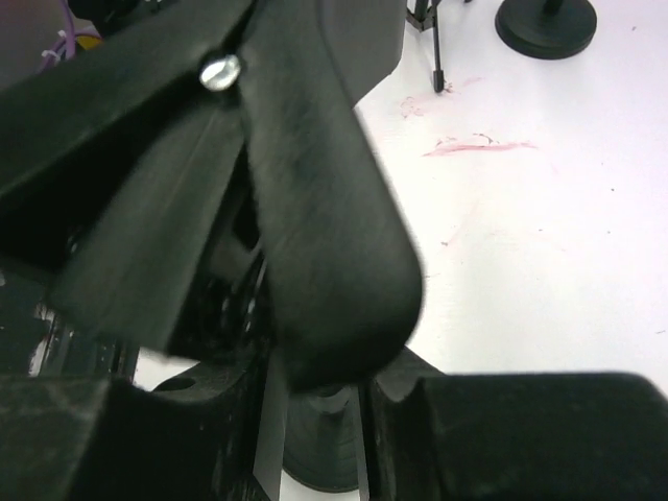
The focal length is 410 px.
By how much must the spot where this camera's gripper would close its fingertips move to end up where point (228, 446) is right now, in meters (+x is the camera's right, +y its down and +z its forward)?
(-0.011, 0.010, -0.086)

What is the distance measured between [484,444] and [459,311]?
0.333 m

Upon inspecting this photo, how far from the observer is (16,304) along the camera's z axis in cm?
36.9

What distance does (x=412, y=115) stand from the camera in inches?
17.11

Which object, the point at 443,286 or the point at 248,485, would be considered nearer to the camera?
the point at 248,485

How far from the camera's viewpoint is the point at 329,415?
0.312 m

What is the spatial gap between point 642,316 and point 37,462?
41.7 cm

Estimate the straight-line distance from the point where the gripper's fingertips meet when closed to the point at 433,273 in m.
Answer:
0.233

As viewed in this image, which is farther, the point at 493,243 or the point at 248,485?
the point at 493,243

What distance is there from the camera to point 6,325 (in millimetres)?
361

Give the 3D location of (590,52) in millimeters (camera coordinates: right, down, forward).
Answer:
(286, -226, 458)

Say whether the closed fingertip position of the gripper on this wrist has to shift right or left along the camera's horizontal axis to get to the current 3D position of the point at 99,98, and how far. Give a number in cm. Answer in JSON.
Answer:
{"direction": "left", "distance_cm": 3.7}

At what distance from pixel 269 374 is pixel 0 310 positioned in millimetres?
395

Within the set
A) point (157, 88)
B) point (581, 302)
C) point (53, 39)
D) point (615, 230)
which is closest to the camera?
point (157, 88)

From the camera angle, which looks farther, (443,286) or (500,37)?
(500,37)

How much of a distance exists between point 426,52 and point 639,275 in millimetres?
320

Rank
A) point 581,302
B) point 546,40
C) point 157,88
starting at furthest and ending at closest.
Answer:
point 546,40 → point 581,302 → point 157,88

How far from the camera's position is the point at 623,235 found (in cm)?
36.8

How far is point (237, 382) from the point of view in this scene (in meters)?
0.075

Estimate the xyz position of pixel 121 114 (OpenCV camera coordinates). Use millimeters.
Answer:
(-38, -25, 72)

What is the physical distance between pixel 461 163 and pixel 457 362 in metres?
0.195

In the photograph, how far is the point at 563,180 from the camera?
0.394m

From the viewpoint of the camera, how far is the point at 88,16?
1.351 feet

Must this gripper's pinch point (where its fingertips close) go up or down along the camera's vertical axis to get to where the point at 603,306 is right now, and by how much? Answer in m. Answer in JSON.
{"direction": "down", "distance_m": 0.026}

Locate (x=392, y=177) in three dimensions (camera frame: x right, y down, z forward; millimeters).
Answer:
(55, -74, 405)

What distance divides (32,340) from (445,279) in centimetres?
36.6

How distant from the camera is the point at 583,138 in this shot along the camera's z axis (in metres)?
0.413
